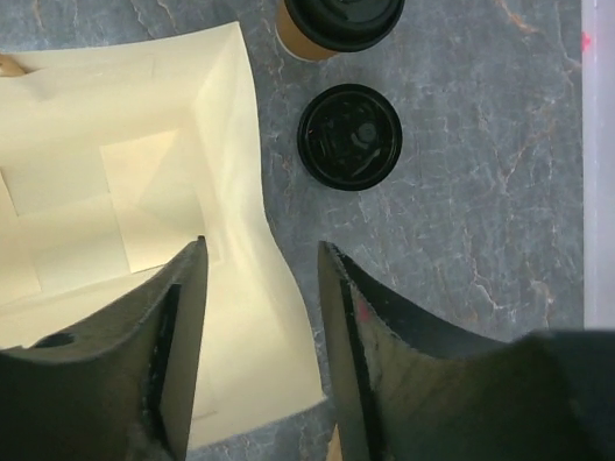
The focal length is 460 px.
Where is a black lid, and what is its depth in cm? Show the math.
Position in the image: (348, 139)
Edge pixels: (349, 84), (349, 190)
Size in the image = 190 - 84 = 106 px
Real size ≈ 8.9 cm
Depth = focal length × real size / size in the image = 460 × 8.9 / 106 = 38.6 cm
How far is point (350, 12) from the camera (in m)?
0.30
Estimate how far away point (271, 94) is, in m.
0.40
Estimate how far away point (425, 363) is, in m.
0.06
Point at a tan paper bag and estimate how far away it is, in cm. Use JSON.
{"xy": [54, 183], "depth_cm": 36.4}
